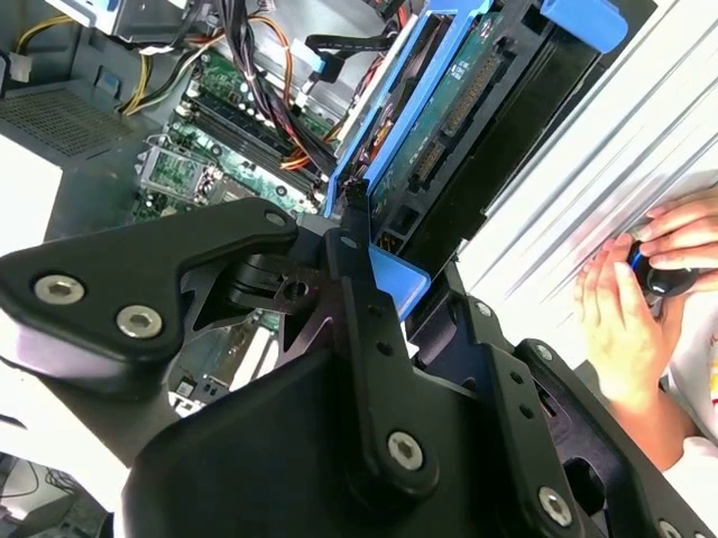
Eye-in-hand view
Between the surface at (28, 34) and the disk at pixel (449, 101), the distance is 387mm.
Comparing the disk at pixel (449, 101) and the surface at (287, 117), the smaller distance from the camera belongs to the disk at pixel (449, 101).
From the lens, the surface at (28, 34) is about 346mm away.
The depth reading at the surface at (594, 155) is 424mm.
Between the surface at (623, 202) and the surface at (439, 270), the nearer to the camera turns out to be the surface at (439, 270).
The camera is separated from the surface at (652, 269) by 424mm.
